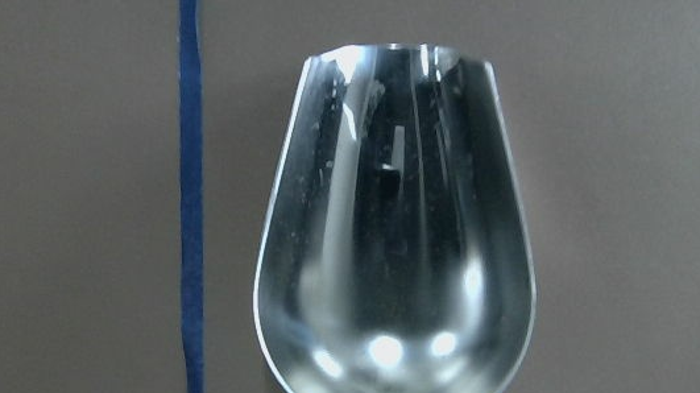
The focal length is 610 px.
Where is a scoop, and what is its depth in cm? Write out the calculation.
Pixel: (397, 290)
Endpoints: (255, 290), (534, 290)
Size in pixels = 534 − 255 = 279 px
Physical size ≈ 9.7 cm
Distance from the camera = focal length × physical size / size in pixels = 610 × 9.7 / 279 = 21.2 cm
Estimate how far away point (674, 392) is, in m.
0.23
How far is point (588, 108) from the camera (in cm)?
22.7
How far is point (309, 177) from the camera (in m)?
0.21
